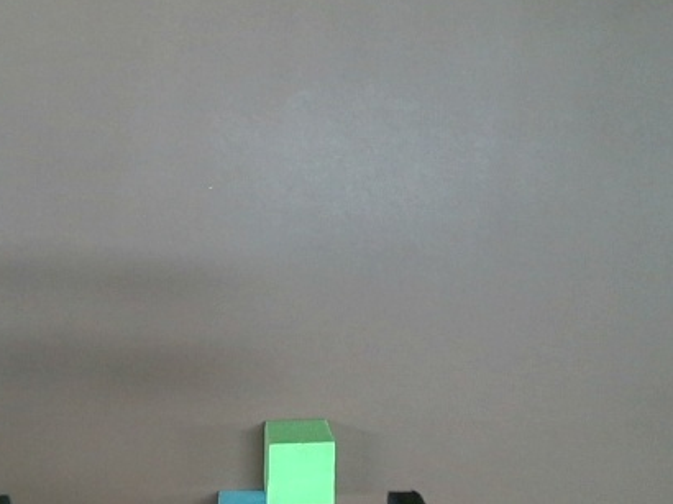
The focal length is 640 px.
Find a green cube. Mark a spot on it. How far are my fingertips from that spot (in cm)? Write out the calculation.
Where the fingertips would meet: at (201, 501), depth ≈ 16.4 cm
Green cube: at (299, 447), depth ≈ 55.7 cm
Ahead = object depth - fingertip depth = 55.7 - 16.4 = 39.3 cm
Right of the fingertips ≈ 6.0 cm
Down from the fingertips ≈ 9.6 cm
Total distance = sqrt(ahead^2 + right^2 + down^2) = sqrt(39.3^2 + 6.0^2 + 9.6^2) = 40.9 cm
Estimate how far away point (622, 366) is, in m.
0.61
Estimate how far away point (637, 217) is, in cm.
59.3
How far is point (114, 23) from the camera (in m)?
0.57
